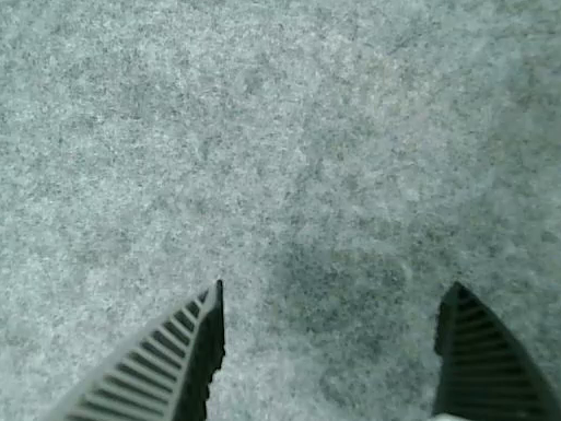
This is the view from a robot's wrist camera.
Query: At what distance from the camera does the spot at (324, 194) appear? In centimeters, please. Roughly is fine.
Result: 14
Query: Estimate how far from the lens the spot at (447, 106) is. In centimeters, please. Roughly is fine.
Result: 14
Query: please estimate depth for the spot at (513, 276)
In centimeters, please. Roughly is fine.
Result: 14
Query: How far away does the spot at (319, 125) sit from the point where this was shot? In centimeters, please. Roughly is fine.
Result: 15
